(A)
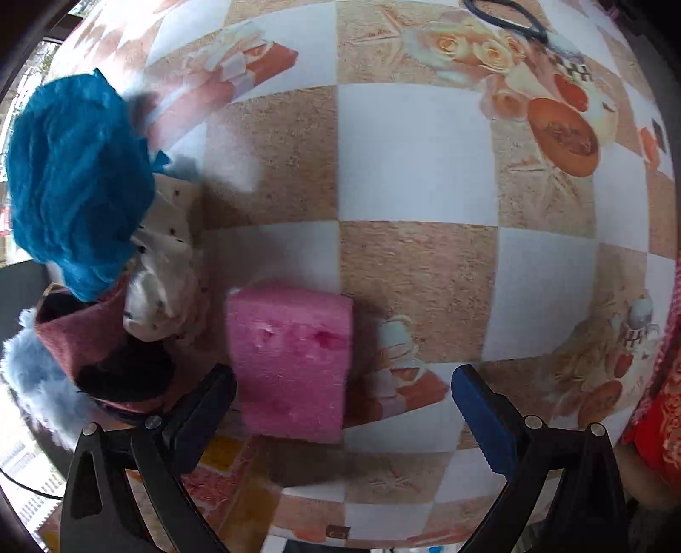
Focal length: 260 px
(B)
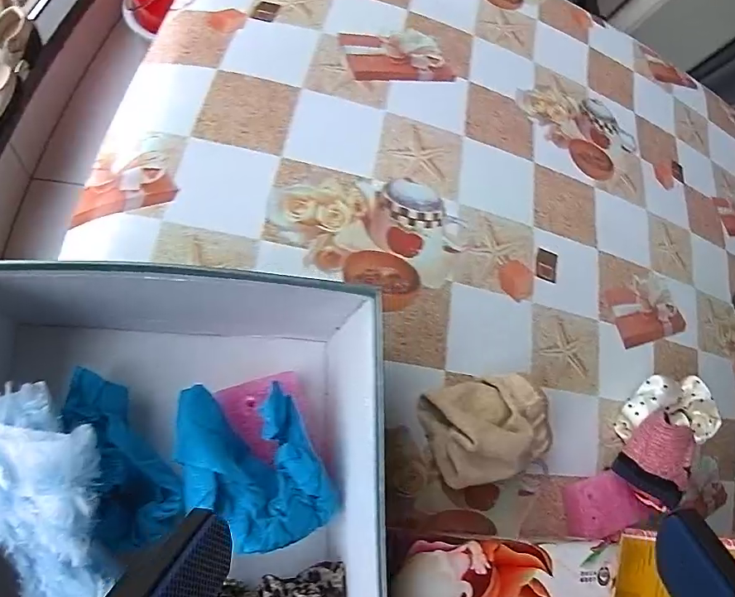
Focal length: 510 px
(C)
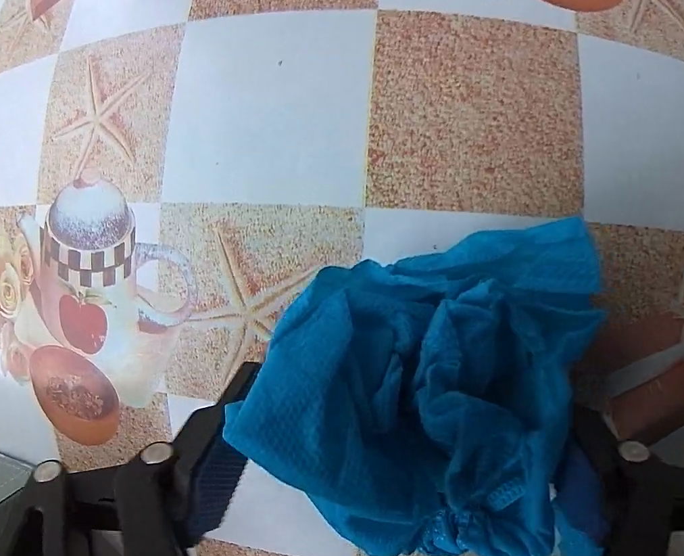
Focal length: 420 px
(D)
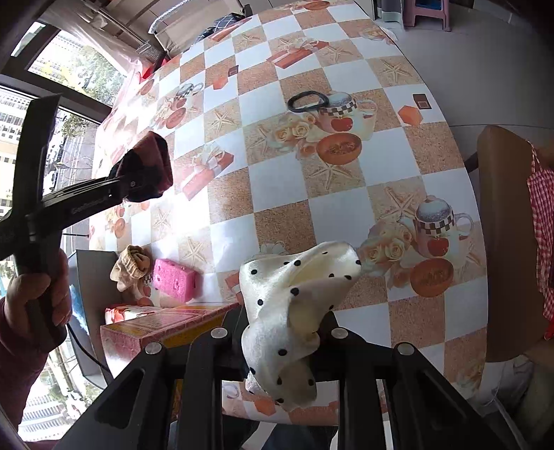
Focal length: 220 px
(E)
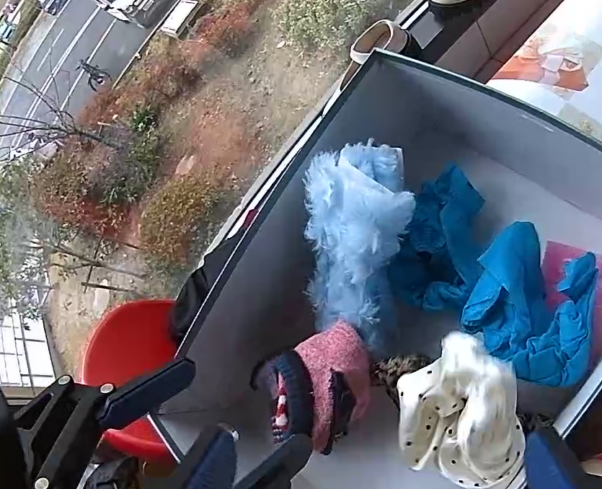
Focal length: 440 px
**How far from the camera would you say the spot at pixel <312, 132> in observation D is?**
roughly 9.5 inches

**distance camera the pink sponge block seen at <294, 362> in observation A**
roughly 3.7 inches

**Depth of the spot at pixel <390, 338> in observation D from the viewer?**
roughly 7.3 inches

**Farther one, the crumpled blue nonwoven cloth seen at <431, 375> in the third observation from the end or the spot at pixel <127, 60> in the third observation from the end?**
the spot at pixel <127, 60> in the third observation from the end

